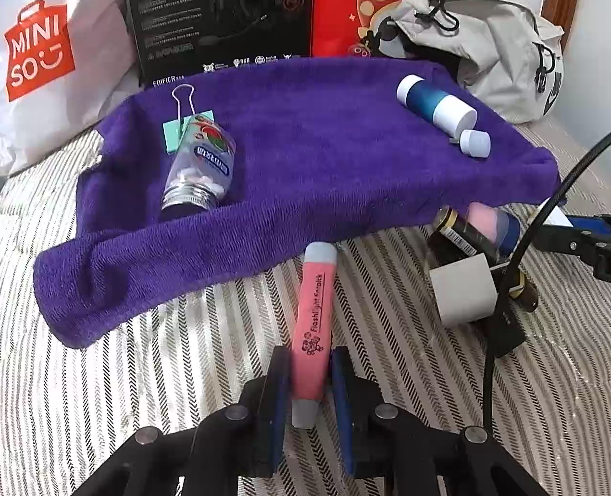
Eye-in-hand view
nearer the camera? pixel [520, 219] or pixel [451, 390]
Pixel [451, 390].
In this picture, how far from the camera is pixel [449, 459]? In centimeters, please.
5.6 cm.
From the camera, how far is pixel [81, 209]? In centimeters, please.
13.3 cm.
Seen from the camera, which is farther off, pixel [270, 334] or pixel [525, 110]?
Pixel [525, 110].
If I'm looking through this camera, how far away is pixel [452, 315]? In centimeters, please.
11.6 cm.
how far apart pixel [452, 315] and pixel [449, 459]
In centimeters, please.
7.1 cm.
